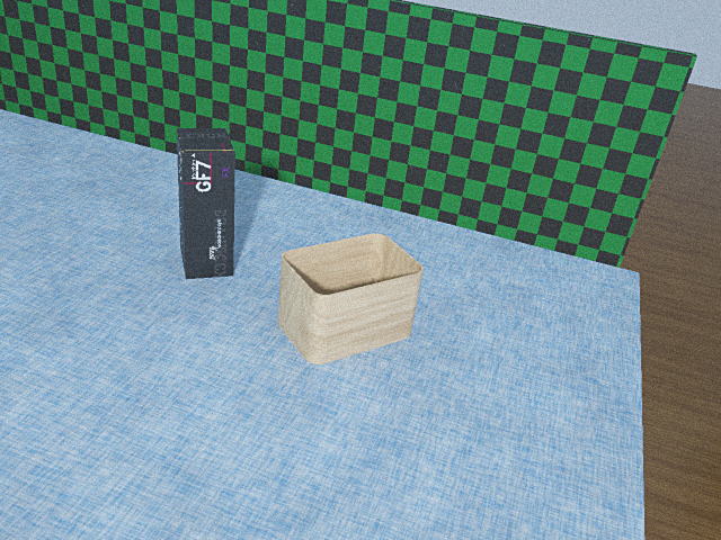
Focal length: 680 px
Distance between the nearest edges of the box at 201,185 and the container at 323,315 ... 85 mm
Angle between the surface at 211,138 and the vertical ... 90 degrees
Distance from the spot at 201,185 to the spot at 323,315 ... 182 mm
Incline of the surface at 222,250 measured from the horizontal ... 90 degrees
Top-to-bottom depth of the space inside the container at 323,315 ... 72 mm
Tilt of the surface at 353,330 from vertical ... 0 degrees
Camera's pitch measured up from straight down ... 58 degrees
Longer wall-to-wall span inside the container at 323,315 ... 112 mm
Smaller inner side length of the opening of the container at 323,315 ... 76 mm
